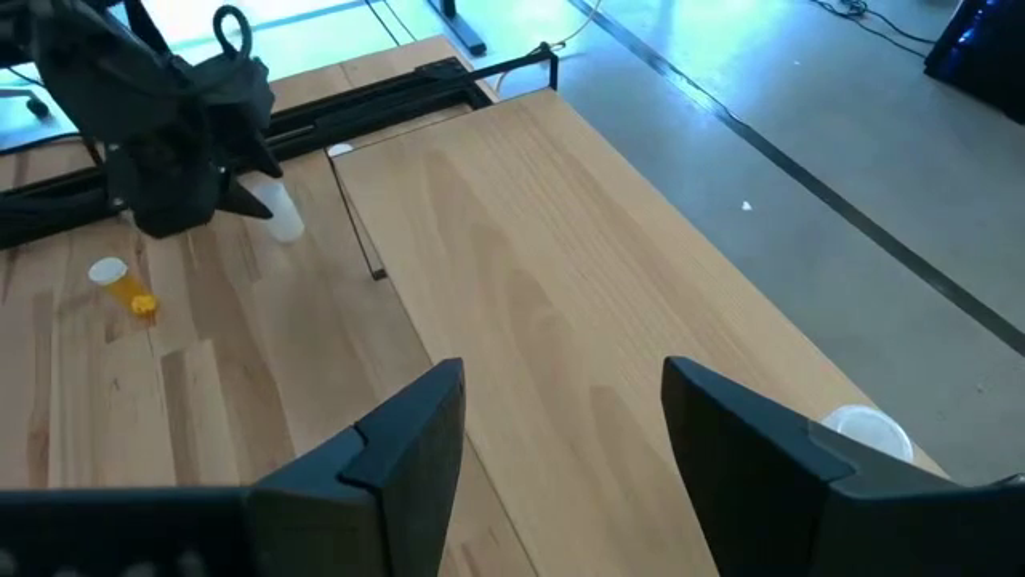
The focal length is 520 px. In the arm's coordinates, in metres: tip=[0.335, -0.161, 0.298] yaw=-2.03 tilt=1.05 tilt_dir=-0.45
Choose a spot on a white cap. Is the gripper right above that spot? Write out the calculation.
White cap: at (859, 422)
Where the gripper would land: (554, 557)
Gap right in the image ≈ 0.119 m
Gap up in the image ≈ 0.033 m
Image right, in the arm's axes = (cos(yaw), sin(yaw)) = (cos(-2.03), sin(-2.03)) = (-0.443, -0.896)
Image up, in the arm's axes = (-sin(yaw), cos(yaw)) = (0.896, -0.443)
Move = gap right · image right + gap up · image up = 0.119 · (-0.443, -0.896) + 0.033 · (0.896, -0.443) = (-0.023, -0.121) m
Goal = tip + move = (0.335, -0.161) + (-0.023, -0.121) = (0.312, -0.282) m
Length of the move = √((-0.023)² + (-0.121)²) = 0.123 m
Lined up (within 0.02 m)? 0.123 ≥ 0.02, so no
